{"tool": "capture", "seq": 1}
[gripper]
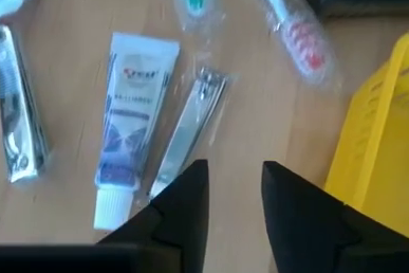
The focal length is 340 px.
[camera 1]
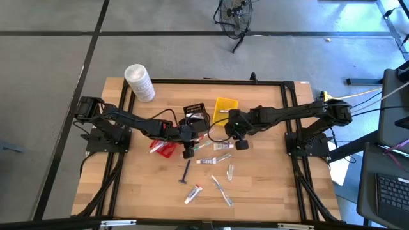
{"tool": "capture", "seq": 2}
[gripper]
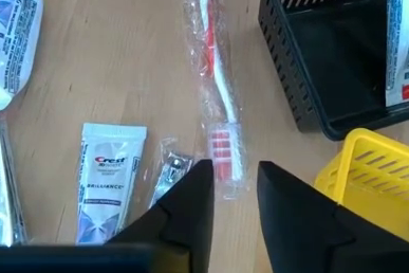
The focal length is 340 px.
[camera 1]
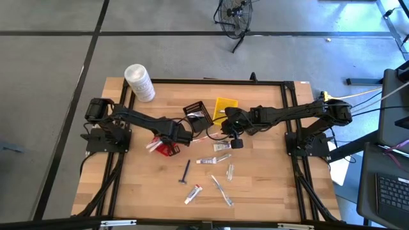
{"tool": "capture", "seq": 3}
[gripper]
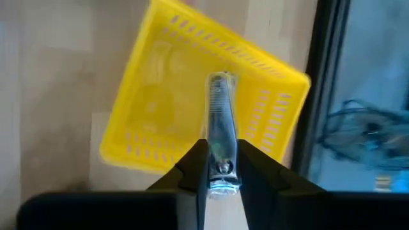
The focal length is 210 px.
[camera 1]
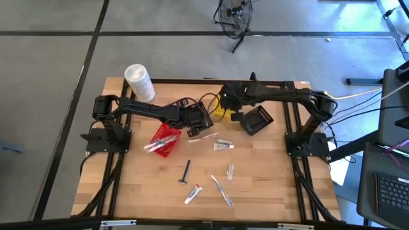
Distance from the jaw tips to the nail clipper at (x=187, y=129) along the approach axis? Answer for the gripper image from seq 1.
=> Along the tool axis, the nail clipper at (x=187, y=129) sits beyond the tool tip by 0.07m.
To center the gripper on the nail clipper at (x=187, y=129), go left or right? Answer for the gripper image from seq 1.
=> The lateral correction needed for the nail clipper at (x=187, y=129) is to the left.
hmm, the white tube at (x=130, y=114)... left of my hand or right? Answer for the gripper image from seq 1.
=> Compared with the jaws, the white tube at (x=130, y=114) is off to the left.
